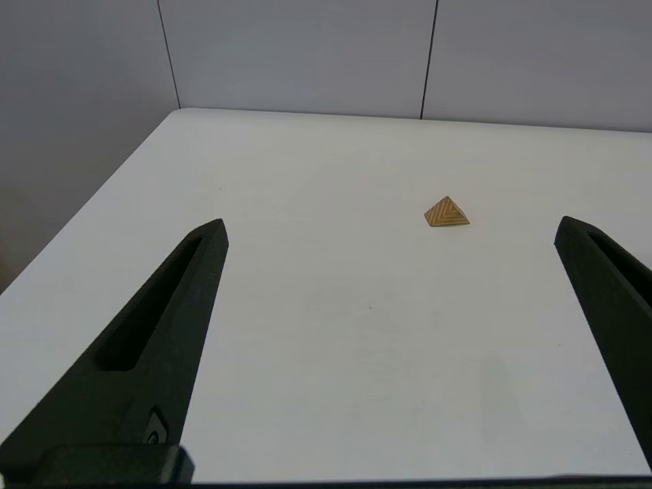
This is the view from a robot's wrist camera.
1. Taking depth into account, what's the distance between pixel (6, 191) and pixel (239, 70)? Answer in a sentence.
The segment joining pixel (6, 191) and pixel (239, 70) has a length of 53.8 cm.
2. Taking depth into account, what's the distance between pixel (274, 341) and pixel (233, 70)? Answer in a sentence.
The segment joining pixel (274, 341) and pixel (233, 70) has a length of 49.6 cm.
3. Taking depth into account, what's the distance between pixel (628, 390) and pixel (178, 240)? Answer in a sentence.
The segment joining pixel (628, 390) and pixel (178, 240) has a length of 43.1 cm.
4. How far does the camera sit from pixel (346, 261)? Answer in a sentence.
The estimated depth of pixel (346, 261) from the camera is 43.4 cm.
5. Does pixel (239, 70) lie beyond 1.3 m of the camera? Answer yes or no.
no
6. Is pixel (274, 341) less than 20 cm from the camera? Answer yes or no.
no
